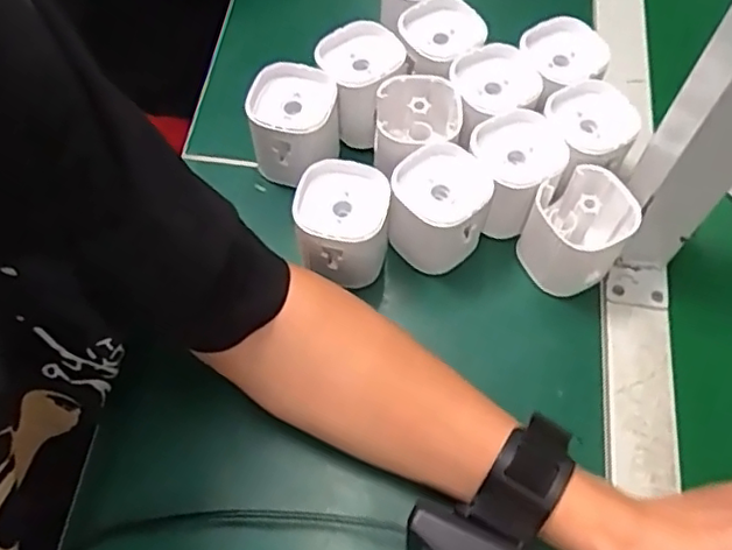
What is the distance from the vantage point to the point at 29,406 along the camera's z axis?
36.5 cm

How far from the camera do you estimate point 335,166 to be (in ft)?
1.382

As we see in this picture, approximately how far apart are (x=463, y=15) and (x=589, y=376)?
0.856ft

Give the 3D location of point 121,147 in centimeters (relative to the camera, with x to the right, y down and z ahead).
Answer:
(-10.0, -5.2, 28.4)

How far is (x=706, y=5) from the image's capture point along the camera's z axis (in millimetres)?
799

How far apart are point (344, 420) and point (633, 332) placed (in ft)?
0.656

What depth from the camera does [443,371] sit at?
376 millimetres

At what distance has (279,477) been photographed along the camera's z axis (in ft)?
1.354

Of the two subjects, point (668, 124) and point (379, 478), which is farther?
point (668, 124)

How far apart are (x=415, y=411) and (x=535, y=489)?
0.227 feet

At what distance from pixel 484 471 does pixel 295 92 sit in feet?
0.874

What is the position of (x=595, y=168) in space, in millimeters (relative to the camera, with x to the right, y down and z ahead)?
(139, -65, 421)

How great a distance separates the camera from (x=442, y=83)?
1.489 feet

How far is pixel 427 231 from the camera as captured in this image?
1.346 feet

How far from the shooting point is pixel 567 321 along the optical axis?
443 millimetres

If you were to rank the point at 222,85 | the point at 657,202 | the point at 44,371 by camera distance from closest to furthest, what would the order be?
the point at 44,371 < the point at 657,202 < the point at 222,85

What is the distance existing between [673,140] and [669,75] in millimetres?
517

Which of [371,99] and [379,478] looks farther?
[371,99]

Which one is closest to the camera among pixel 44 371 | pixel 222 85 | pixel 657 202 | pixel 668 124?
pixel 44 371

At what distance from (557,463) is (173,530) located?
0.699 ft

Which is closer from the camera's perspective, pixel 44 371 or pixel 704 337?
pixel 44 371

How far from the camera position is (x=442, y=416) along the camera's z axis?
0.352 metres

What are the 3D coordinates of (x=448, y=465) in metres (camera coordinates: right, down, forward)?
(0.042, 0.097, 0.352)
